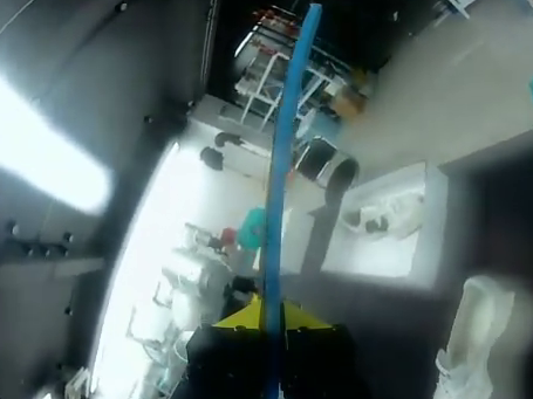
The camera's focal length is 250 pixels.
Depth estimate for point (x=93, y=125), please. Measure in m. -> approximately 2.77 meters
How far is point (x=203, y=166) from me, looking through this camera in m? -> approximately 4.70 meters
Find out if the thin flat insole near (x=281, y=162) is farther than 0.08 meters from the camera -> yes
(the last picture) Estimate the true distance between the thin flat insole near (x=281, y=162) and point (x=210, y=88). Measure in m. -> approximately 5.59 meters
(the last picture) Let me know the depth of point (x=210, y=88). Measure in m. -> approximately 4.98 meters
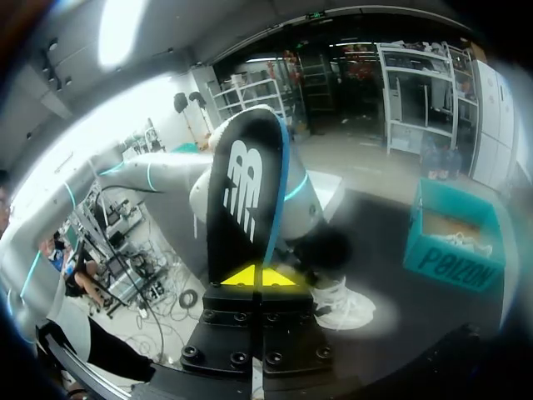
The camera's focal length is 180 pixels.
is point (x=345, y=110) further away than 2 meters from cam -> yes
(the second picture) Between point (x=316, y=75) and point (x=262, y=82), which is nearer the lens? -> point (x=262, y=82)
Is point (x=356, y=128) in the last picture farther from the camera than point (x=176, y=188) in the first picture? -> no
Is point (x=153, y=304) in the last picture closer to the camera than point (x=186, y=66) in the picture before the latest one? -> yes
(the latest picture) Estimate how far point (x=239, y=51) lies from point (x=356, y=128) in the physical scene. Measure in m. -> approximately 3.67 meters
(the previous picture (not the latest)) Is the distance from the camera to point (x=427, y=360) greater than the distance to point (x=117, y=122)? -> no
